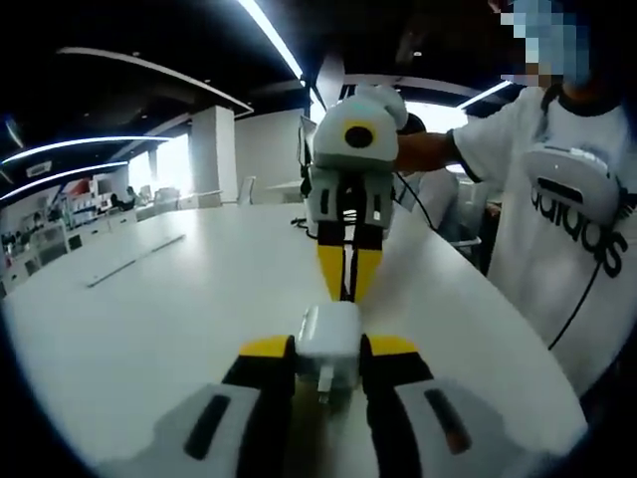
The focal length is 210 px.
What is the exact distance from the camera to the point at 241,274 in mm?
249

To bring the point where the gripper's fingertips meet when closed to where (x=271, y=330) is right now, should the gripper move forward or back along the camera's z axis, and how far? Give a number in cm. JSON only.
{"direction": "forward", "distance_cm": 2.9}

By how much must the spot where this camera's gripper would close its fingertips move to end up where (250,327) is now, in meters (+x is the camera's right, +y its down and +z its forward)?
(-0.057, 0.022, 0.031)

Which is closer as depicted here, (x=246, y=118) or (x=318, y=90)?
(x=318, y=90)

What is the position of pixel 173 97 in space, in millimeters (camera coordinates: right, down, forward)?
(-2894, -2743, 2570)

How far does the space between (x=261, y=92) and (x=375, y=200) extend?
4.954 meters

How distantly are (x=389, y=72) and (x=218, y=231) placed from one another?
4569mm

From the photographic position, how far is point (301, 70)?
2506 millimetres

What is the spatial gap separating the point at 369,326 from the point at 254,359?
102 millimetres

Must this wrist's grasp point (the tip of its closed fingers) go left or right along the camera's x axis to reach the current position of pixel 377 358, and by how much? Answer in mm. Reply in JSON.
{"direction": "right", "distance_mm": 27}

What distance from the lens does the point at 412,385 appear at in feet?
0.191

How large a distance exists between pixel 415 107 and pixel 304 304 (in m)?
5.679

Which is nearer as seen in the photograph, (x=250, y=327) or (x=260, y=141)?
(x=250, y=327)

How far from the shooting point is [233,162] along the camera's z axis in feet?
14.296

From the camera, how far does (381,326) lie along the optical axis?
5.96 inches

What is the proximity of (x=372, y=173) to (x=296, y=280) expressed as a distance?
0.141m

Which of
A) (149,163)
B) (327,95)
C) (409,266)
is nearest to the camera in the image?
(409,266)

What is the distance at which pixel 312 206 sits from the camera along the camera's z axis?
0.610 feet

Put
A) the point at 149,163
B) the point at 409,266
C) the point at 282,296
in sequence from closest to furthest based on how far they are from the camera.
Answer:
1. the point at 282,296
2. the point at 409,266
3. the point at 149,163

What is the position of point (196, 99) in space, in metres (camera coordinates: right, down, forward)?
(-2.622, -2.894, 3.038)

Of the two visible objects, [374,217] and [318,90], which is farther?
[318,90]

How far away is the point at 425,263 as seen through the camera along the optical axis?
9.98 inches

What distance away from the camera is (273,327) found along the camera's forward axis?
6.16 inches

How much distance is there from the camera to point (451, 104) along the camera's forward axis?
375.8 centimetres

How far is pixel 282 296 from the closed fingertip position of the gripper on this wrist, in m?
0.087

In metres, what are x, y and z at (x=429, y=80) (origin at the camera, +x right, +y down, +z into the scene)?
(2.239, -3.331, 3.038)

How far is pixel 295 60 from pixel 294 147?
2763 millimetres
